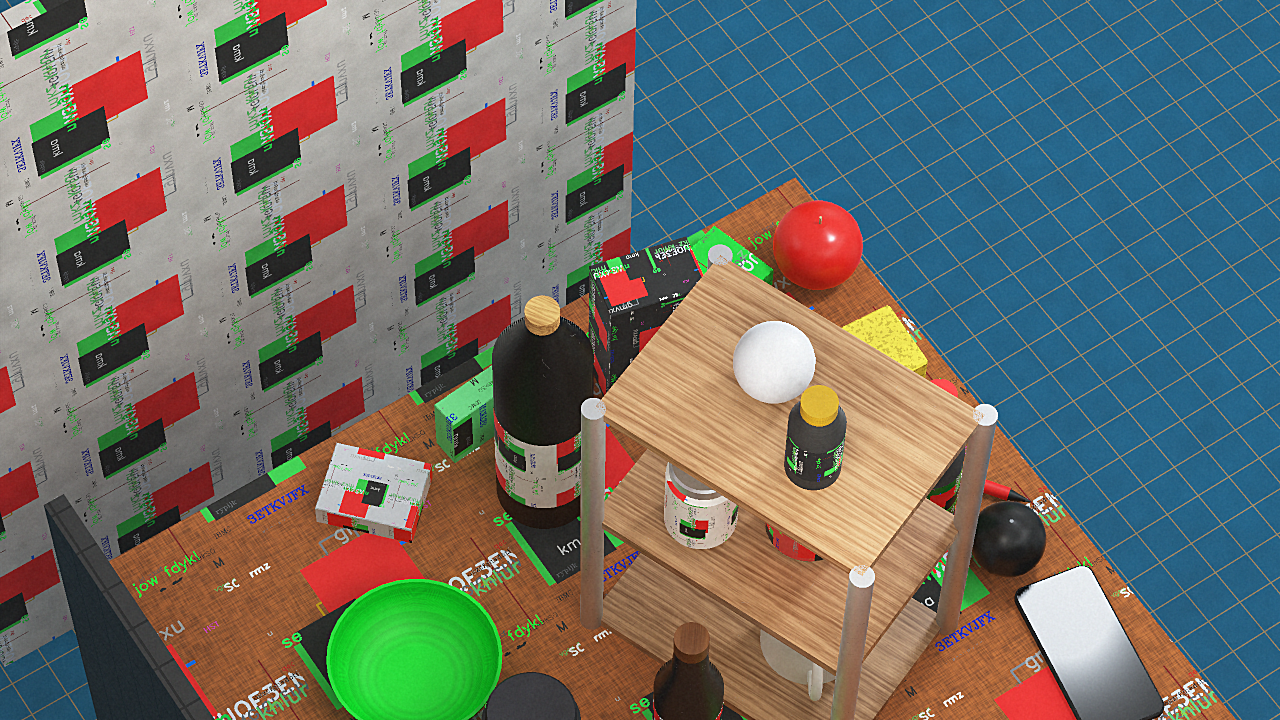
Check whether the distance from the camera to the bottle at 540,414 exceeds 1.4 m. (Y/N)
Y.
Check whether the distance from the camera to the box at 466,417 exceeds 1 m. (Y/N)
Y.
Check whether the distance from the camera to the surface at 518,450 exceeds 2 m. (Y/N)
Y.
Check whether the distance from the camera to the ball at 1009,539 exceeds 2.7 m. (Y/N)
Y.
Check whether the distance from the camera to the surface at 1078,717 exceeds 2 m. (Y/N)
Y.
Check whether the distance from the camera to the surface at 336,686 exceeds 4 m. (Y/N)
N.
